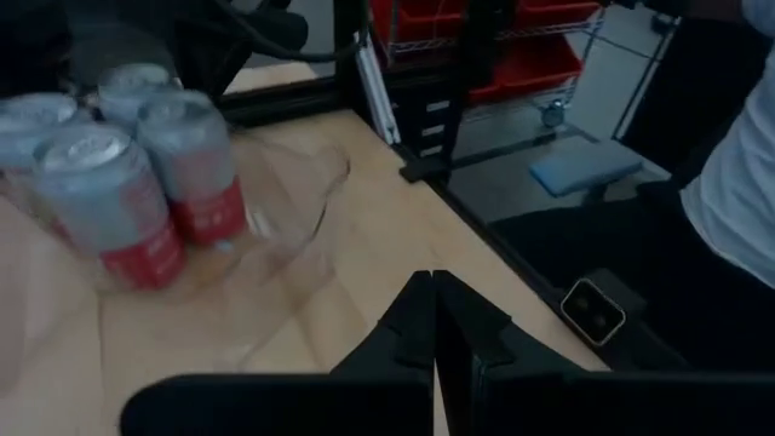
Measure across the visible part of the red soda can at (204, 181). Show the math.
True span ≈ 13.0 cm
Edge pixels: (165, 93), (229, 236)
Span in pixels = √((229 − 165)² + (236 − 93)²) = 157 px
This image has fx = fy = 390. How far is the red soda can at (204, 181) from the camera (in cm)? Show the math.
Distance from the camera = focal length × true span ÷ span in pixels = 390 × 13.0 ÷ 157 = 32.3 cm
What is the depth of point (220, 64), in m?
0.35
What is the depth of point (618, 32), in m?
3.50
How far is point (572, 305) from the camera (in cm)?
31.9
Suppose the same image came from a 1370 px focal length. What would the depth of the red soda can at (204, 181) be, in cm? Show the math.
Distance from the camera = focal length × true span ÷ span in pixels = 1370 × 13.0 ÷ 157 = 113.4 cm
